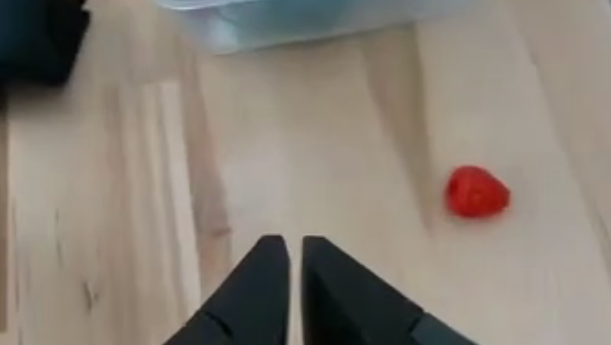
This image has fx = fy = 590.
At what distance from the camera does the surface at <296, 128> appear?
29.4 cm from the camera.
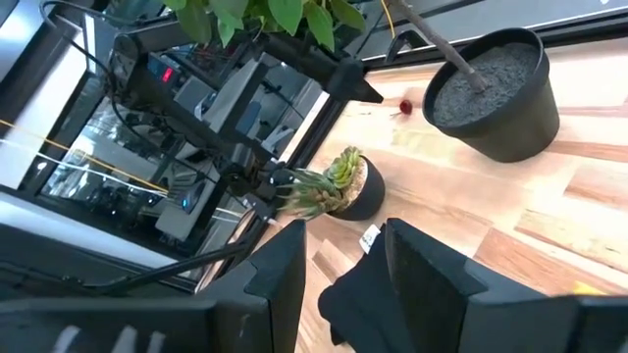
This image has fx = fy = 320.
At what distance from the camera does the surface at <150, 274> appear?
65.4 cm from the camera.
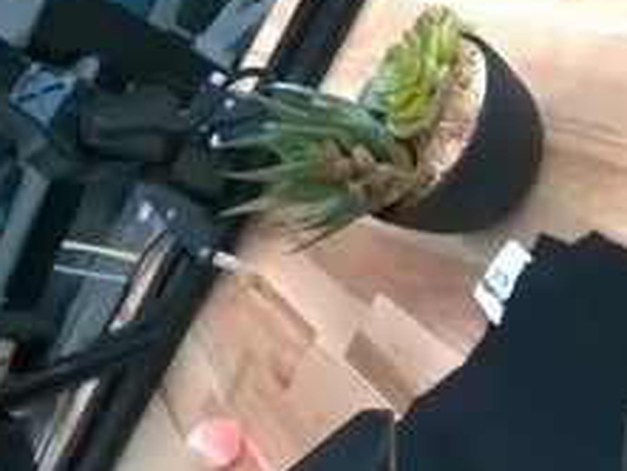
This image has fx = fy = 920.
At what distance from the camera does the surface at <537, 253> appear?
42.4 cm from the camera.
